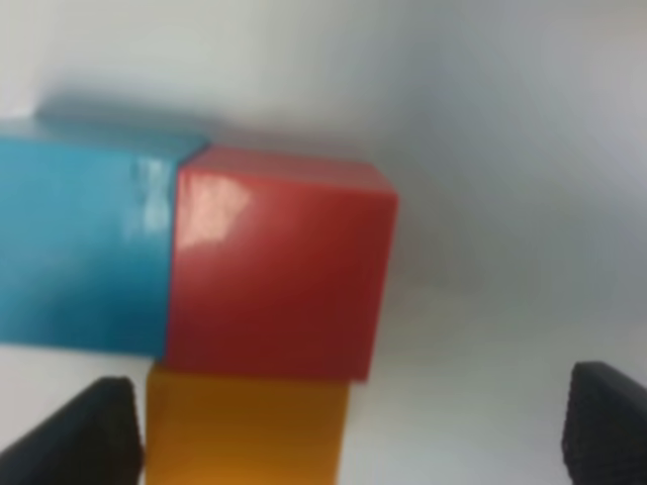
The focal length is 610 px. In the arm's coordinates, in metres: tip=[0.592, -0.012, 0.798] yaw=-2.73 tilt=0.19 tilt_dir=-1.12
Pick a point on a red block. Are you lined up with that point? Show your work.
Red block: pixel (278, 264)
Spot straight below the gripper: (337, 385)
Error right in the image ≈ -0.012 m
Error up in the image ≈ 0.025 m
Image right, in the arm's axes = (cos(yaw), sin(yaw)) = (cos(-2.73), sin(-2.73)) = (-0.916, -0.400)
Image up, in the arm's axes = (-sin(yaw), cos(yaw)) = (0.400, -0.916)
Move = error right × image right + error up × image up = -0.012 × (-0.916, -0.400) + 0.025 × (0.400, -0.916) = (0.021, -0.018) m
Target = tip + move = (0.592, -0.012) + (0.021, -0.018) = (0.613, -0.030) m
Distance to move = √(0.021² + (-0.018)²) = 0.028 m
Lined up (within 0.02 m)? 0.028 ≥ 0.02, so no
